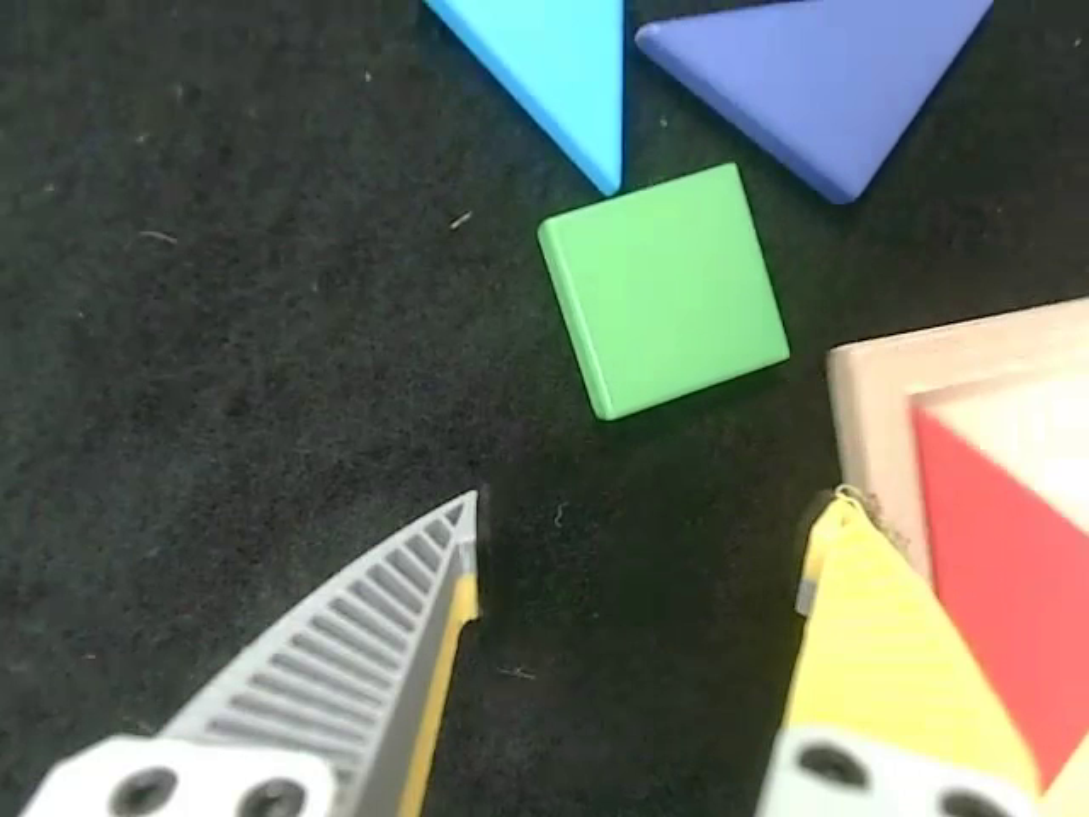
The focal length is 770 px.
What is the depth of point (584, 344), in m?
0.131
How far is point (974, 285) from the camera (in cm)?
14.6
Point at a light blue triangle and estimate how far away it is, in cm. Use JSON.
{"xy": [545, 62], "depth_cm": 12.5}
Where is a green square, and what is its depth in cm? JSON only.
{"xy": [667, 290], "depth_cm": 13.1}
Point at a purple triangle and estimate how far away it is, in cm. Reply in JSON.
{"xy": [819, 79], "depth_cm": 13.1}
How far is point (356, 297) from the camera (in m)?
0.133
